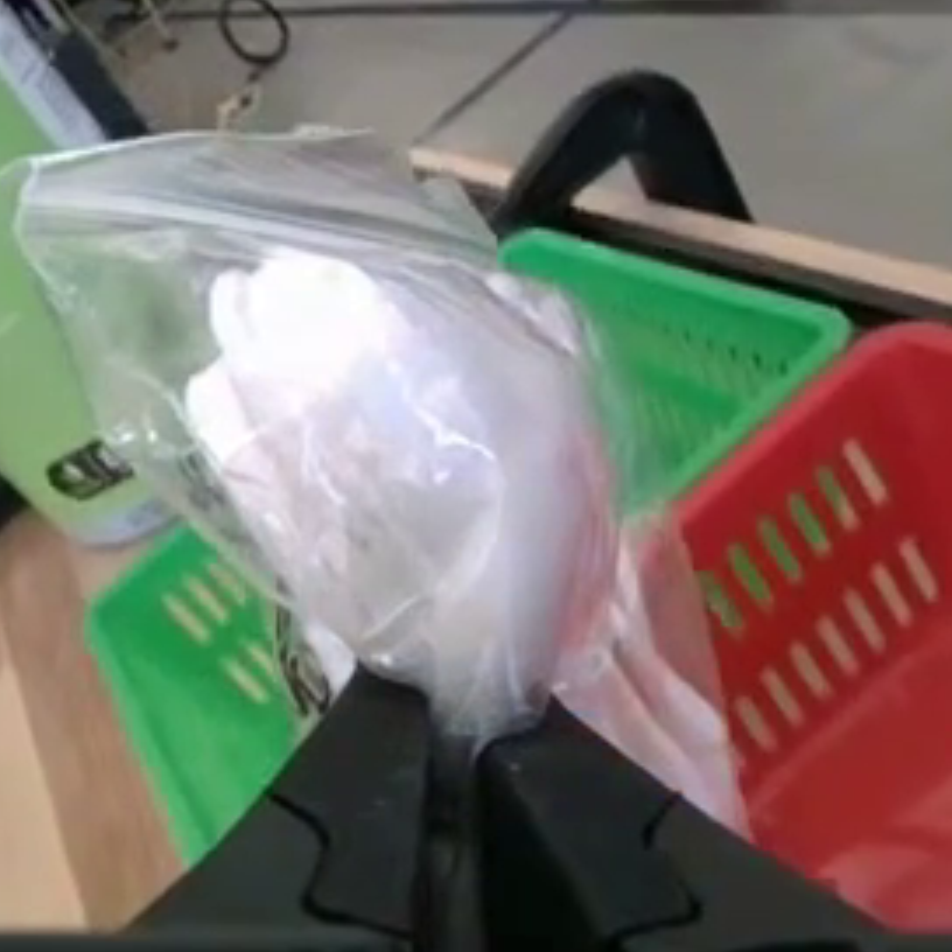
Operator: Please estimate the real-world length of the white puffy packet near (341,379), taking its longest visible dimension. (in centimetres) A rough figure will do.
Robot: 9 centimetres
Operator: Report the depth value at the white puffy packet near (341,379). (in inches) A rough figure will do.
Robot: 4 inches
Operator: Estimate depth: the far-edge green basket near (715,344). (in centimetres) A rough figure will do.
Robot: 24 centimetres
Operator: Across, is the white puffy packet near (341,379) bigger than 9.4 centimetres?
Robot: nope
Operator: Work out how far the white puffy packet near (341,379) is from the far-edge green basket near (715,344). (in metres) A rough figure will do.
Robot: 0.16 metres
